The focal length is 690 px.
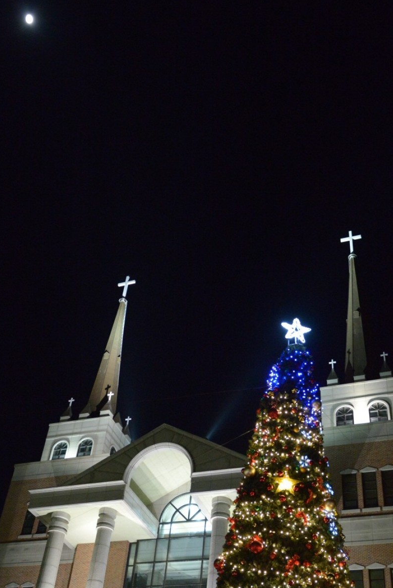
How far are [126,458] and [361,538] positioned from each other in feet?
33.0

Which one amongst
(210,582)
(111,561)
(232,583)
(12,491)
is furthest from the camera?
(12,491)

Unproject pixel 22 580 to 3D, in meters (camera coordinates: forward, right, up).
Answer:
(30.73, -8.04, -13.25)

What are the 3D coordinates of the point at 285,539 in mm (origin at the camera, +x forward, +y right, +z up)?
(17982, 2390, -6601)

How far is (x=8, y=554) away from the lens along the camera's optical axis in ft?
105

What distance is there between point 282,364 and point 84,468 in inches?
603

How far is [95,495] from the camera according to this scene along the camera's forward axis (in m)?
27.4

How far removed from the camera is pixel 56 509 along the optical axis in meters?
27.9

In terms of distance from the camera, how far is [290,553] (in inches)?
694

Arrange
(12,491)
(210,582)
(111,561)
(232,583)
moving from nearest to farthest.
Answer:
(232,583) < (210,582) < (111,561) < (12,491)

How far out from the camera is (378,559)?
26.3m

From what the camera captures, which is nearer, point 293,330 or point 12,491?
point 293,330

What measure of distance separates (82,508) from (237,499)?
10.2 metres

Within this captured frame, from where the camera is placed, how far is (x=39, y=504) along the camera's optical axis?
28.1m

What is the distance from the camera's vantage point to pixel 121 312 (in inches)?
1766

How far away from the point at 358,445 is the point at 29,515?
1638 cm

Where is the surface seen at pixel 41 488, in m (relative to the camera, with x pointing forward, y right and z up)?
(34.11, -7.86, -9.88)

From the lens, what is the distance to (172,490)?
30315mm

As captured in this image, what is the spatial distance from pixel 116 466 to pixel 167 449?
7.28 ft

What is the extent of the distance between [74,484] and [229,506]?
22.1 feet

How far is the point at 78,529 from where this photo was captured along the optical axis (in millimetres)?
29367

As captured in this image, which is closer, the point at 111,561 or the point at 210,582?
the point at 210,582

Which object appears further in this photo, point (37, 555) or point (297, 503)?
point (37, 555)
